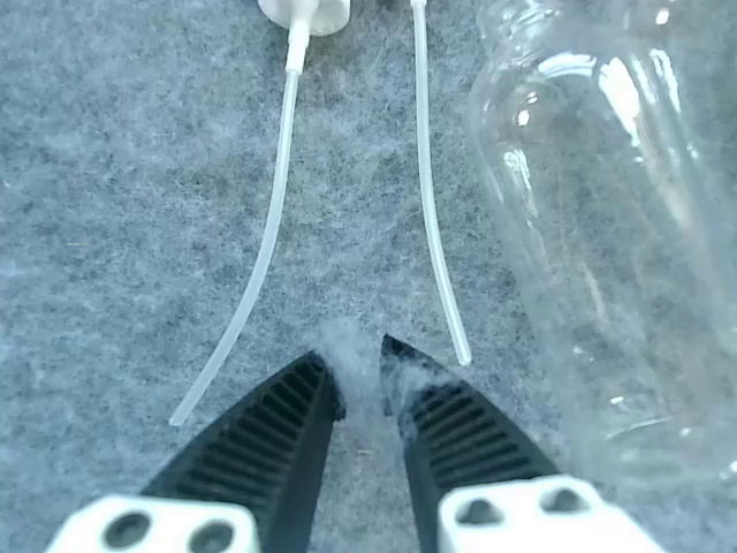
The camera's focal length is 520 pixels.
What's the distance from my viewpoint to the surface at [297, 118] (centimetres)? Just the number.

13.8

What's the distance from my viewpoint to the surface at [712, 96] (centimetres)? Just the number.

13.5

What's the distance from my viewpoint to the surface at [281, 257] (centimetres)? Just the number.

13.6

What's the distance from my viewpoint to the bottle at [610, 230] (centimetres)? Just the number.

13.3

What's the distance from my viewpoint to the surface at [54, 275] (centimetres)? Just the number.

13.7

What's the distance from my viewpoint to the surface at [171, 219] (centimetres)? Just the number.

13.7

